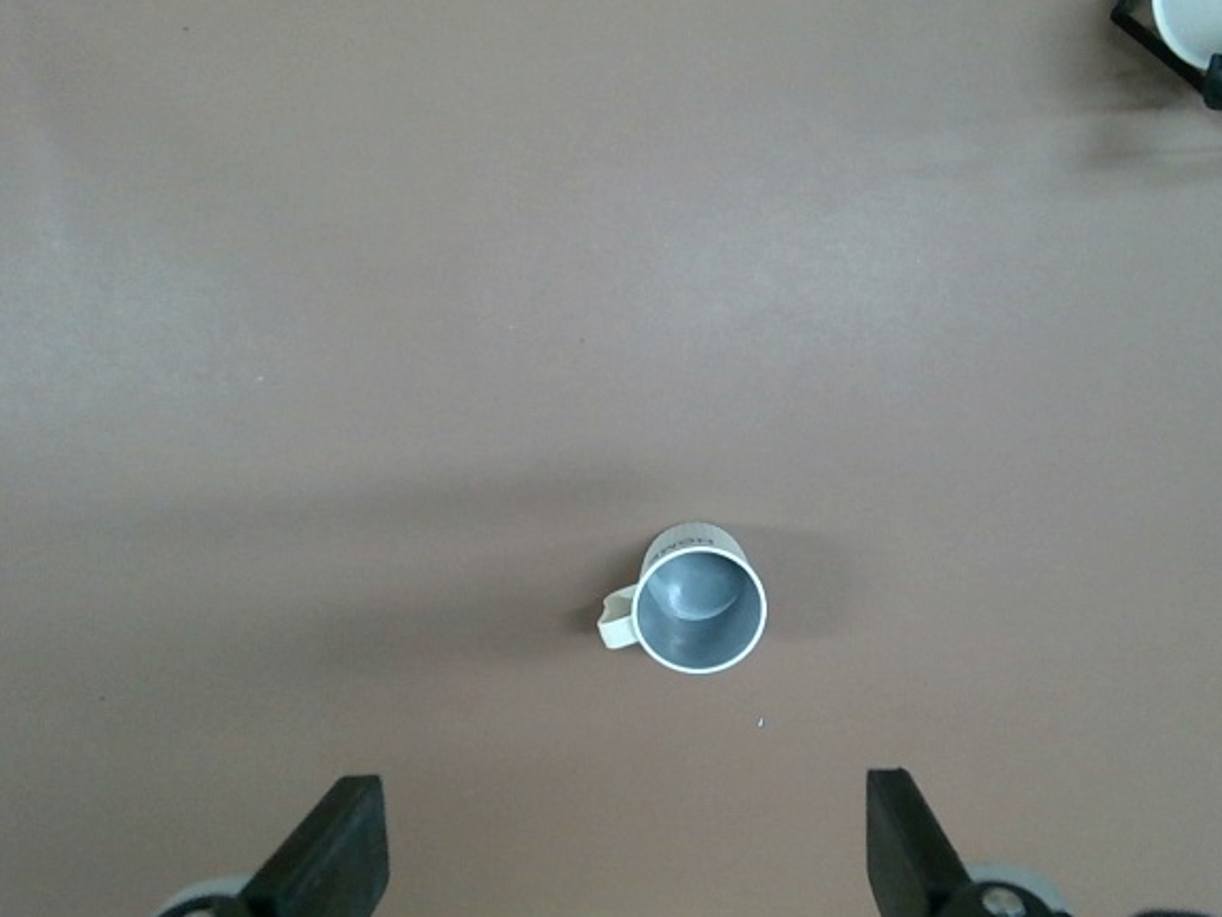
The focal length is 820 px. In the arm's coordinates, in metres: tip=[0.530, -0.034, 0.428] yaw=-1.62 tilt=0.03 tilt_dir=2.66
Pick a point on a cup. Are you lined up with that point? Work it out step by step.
Cup: at (695, 602)
Spot straight below the gripper: (669, 484)
Error right in the image ~ 0.018 m
Error up in the image ~ -0.088 m
Image right, in the arm's axes = (cos(yaw), sin(yaw)) = (cos(-1.62), sin(-1.62)) = (-0.049, -0.999)
Image up, in the arm's axes = (-sin(yaw), cos(yaw)) = (0.999, -0.049)
Move = error right * image right + error up * image up = 0.018 * (-0.049, -0.999) + (-0.088) * (0.999, -0.049) = (-0.089, -0.014) m
New position = tip + move = (0.530, -0.034) + (-0.089, -0.014) = (0.441, -0.048) m
Length of the move = sqrt((-0.089)**2 + (-0.014)**2) = 0.090 m
Lined up (within 0.02 m)? 0.090 >= 0.02, so no
